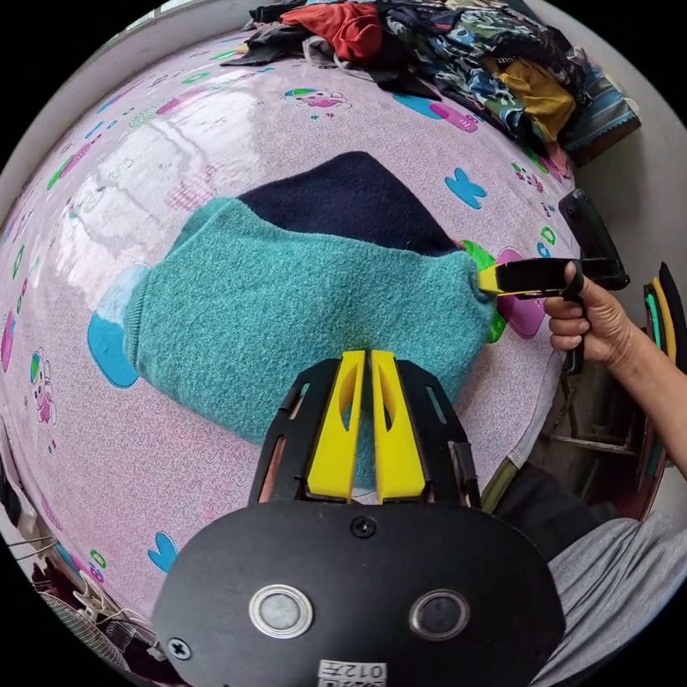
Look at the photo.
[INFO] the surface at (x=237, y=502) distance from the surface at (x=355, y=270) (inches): 9
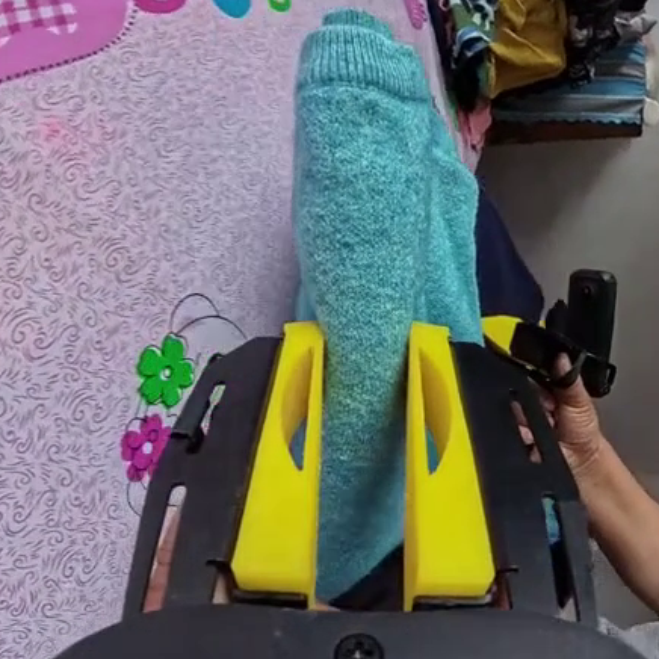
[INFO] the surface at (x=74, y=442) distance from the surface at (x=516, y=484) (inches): 5
